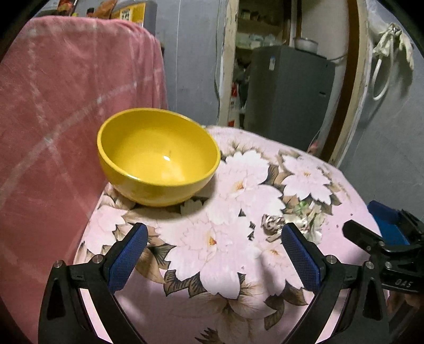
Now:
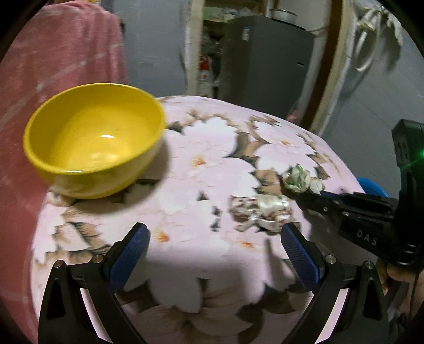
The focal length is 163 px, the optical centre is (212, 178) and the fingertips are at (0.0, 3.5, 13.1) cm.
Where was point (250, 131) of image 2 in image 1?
[279, 164]
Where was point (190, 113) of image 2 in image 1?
[232, 145]
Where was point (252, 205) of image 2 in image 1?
[280, 222]
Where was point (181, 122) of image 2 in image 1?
[224, 152]
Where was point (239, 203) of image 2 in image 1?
[270, 220]
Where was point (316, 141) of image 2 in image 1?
[332, 173]
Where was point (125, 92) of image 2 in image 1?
[181, 121]
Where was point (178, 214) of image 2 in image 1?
[223, 225]
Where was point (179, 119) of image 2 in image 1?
[222, 149]
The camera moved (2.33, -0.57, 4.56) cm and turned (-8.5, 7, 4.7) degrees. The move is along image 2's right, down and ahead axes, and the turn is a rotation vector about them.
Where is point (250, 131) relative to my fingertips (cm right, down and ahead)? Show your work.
In image 1: (279, 164)
Lens distortion: small
With the camera's turn undone = (279, 164) rotated by (8.5, -7, -4.7) degrees = (256, 136)
Disparity in x = 256 - 250 = 6 px, too small to triangulate
Depth by eye ≈ 20.2 cm
Right of the camera ≈ 4.9 cm
Down from the camera ≈ -6.1 cm
From the fingertips = (right, down, depth) - fingertips = (4.9, -6.1, 20.2) - (0.0, 3.5, 13.1) = (4.9, -9.6, 7.1) cm
If I closed now, would that point be between the fingertips? no
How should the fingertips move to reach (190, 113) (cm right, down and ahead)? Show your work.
In image 1: (232, 145)
Lens distortion: too large to triangulate
Depth by eye ≈ 21.1 cm
Right of the camera ≈ -3.0 cm
Down from the camera ≈ -8.9 cm
From the fingertips = (right, down, depth) - fingertips = (-3.0, -8.9, 21.1) - (0.0, 3.5, 13.1) = (-3.0, -12.4, 8.0) cm
If I closed now, would that point be between the fingertips? no
